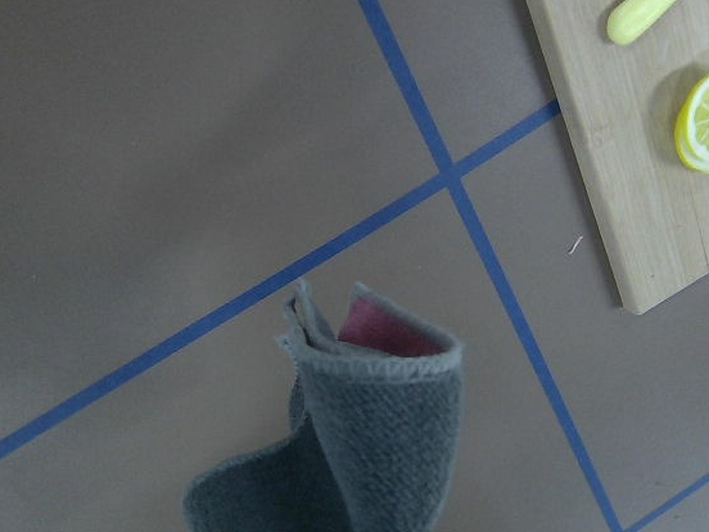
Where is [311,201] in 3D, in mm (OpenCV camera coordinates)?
(-25, -38, 349)

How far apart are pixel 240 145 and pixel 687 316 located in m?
0.367

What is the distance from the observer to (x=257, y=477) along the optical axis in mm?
172

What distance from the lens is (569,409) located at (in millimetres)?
465

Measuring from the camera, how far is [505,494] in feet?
1.569

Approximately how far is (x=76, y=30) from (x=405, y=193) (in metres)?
0.195

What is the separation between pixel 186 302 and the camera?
0.350 metres

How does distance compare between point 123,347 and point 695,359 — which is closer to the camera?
point 123,347

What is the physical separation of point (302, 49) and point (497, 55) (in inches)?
4.59

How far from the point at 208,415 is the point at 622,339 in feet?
1.010

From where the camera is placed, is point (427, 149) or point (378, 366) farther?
point (427, 149)

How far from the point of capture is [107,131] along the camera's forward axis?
0.306m

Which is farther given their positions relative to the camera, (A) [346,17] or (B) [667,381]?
(B) [667,381]

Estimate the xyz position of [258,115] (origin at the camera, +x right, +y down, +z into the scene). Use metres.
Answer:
(-0.052, -0.082, 0.324)

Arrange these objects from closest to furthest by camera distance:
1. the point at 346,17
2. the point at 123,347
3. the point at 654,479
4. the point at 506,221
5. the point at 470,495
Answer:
the point at 346,17
the point at 123,347
the point at 506,221
the point at 470,495
the point at 654,479

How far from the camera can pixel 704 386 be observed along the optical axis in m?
0.499

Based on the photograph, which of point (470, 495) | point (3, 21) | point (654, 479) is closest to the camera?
point (3, 21)

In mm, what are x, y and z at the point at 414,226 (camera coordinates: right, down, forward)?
(37, -25, 374)

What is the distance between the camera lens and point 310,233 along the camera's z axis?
1.168ft

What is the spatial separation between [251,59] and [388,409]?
0.797ft

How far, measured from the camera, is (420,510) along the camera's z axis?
0.126 meters

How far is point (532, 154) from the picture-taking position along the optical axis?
14.93 inches

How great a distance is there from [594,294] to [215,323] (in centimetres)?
26.7
